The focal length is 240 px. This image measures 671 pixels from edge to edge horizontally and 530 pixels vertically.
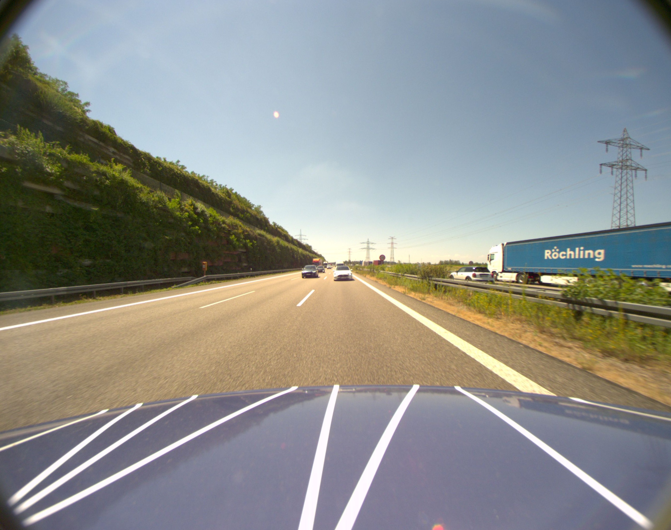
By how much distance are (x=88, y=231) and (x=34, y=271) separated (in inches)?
156

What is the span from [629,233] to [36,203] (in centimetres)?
3335

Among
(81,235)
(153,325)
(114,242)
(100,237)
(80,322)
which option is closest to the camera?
(153,325)

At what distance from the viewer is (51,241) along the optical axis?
1291 cm

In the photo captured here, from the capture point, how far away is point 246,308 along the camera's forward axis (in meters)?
9.38

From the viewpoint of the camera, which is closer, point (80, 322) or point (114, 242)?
point (80, 322)

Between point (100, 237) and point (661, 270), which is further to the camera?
point (100, 237)

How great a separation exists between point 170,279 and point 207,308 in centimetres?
1569

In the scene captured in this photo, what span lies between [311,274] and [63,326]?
22.7 metres

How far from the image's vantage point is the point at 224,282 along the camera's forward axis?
24904mm

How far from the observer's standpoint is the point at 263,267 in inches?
1928

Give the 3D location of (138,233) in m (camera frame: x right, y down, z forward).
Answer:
(-16.03, -2.77, 19.06)

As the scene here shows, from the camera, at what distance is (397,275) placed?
66.1 ft

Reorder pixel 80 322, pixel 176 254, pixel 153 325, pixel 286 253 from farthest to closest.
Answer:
pixel 286 253
pixel 176 254
pixel 80 322
pixel 153 325

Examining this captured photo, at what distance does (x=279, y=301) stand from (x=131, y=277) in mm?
14339

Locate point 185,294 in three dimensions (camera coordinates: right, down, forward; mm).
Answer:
(-9751, 1707, 15218)

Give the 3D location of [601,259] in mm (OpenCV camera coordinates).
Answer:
(16970, -506, 15122)

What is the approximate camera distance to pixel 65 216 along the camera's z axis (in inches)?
559

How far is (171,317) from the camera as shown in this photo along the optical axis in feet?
26.5

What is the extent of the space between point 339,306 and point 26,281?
1515 centimetres

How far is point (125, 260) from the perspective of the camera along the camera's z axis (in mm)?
17464

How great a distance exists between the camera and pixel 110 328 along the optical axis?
6.83m
